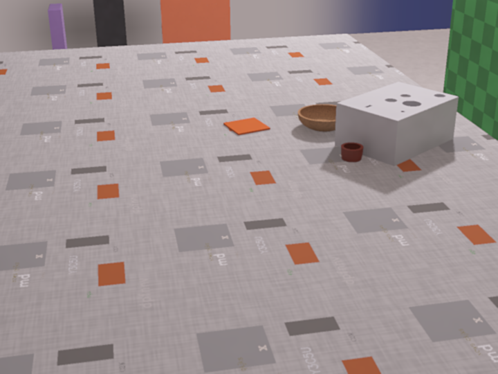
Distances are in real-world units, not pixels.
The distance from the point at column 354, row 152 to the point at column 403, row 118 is 0.082 m.
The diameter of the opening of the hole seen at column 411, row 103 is 0.028 m.
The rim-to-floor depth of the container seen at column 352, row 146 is 0.017 m.
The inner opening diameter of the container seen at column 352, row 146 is 0.024 m.
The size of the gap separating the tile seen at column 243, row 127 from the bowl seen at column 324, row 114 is 0.047 m.
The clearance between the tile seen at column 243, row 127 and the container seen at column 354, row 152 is 0.150 m.
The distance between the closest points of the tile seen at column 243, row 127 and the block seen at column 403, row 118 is 0.117 m.
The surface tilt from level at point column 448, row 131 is 90°.
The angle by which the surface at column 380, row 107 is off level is 0°.
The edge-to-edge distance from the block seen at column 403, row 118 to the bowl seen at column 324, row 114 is 0.023 m.
